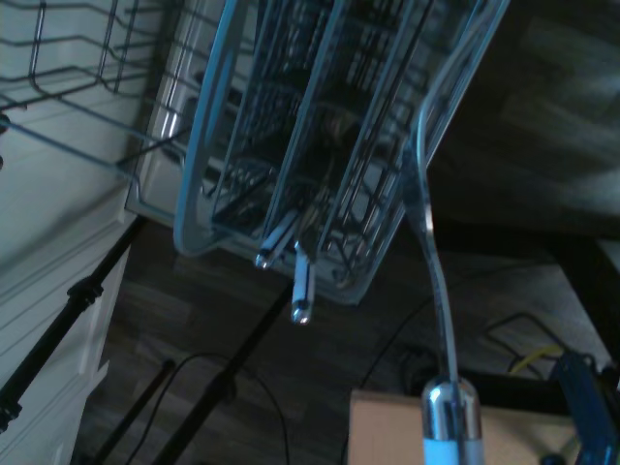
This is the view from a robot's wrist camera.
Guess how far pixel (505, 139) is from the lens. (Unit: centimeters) The depth of pixel (505, 139) is 110.9 centimeters.
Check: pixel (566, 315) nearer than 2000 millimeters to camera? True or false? true
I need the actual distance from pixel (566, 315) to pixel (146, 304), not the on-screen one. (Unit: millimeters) The vector from pixel (566, 315) to pixel (146, 304) has a length of 959 millimeters.
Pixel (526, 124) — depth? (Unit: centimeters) The depth of pixel (526, 124) is 109.3 centimeters.
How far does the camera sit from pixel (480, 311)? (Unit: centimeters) The distance between the lens and pixel (480, 311) is 127.0 centimeters.
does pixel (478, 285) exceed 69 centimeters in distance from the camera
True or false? true
